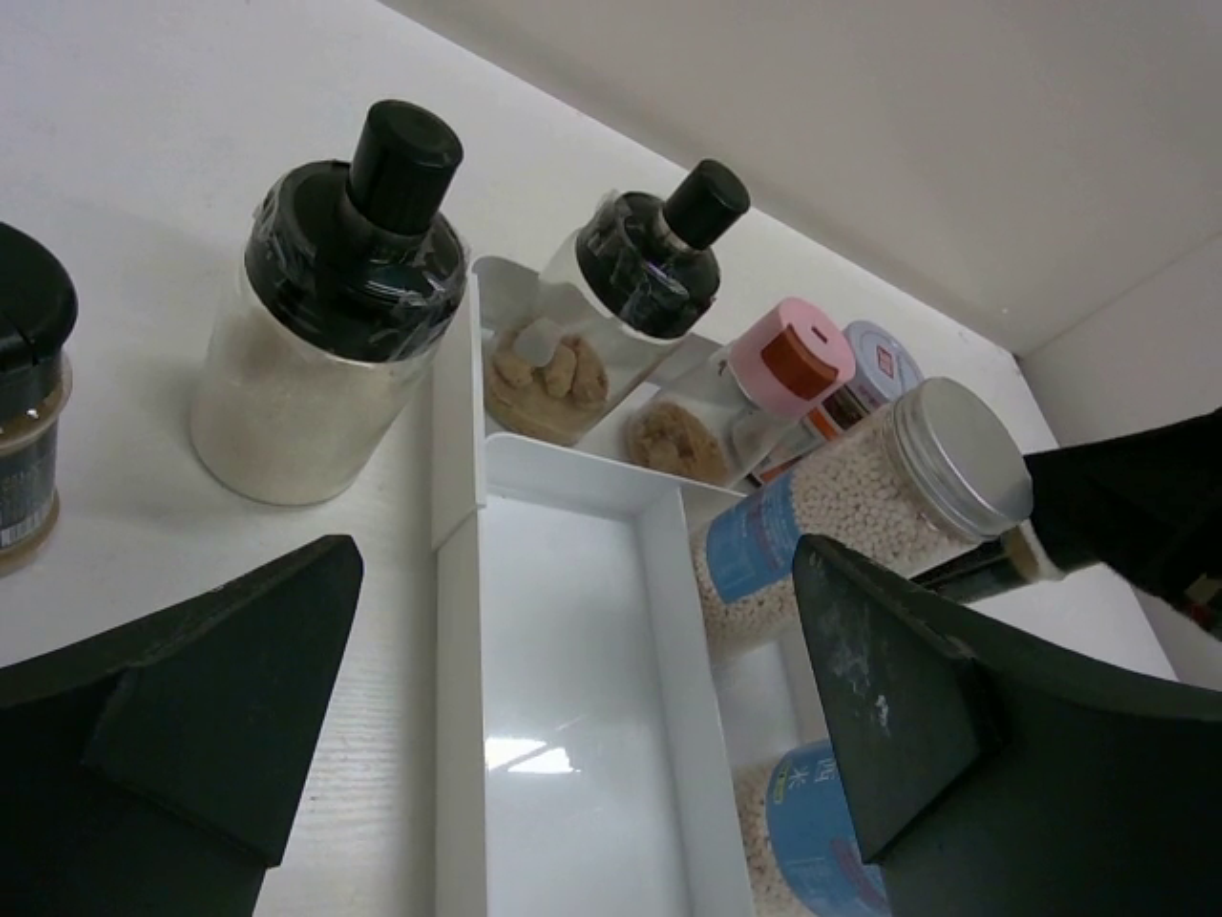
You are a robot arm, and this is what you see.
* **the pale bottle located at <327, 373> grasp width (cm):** 5.6
